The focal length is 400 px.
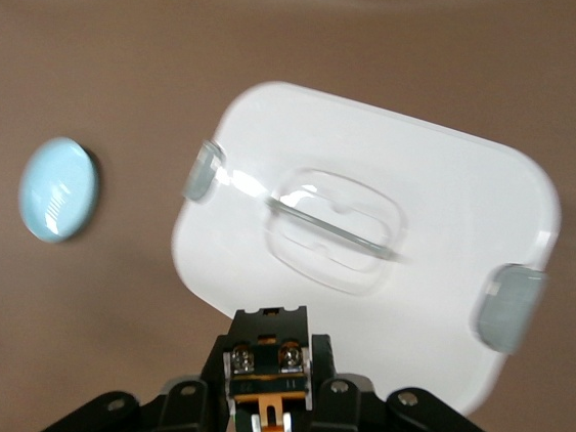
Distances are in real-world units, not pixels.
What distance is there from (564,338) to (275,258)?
312 millimetres

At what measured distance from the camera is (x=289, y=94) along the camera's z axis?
400 mm

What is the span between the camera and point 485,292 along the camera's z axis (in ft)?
0.99

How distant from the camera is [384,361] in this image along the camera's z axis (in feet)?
1.07

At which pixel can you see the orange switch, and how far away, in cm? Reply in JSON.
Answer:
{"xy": [265, 374], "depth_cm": 12.7}

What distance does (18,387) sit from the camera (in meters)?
0.72

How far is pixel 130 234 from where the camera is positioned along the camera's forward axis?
66.2cm

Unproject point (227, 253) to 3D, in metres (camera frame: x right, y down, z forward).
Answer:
(-0.061, 0.038, 0.403)

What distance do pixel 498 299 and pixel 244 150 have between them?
0.887 ft

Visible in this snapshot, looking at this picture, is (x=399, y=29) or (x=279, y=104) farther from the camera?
(x=399, y=29)

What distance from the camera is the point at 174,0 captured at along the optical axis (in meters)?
0.70

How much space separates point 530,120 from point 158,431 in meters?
0.49

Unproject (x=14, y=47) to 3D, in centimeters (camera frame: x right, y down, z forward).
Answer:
(-60.4, -37.3, 88.1)

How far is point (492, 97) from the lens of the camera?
0.46 meters

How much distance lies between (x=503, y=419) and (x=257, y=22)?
2.052 ft

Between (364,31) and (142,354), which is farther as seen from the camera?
(142,354)

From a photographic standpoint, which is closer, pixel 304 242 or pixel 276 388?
pixel 276 388

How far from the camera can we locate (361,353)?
1.099 feet
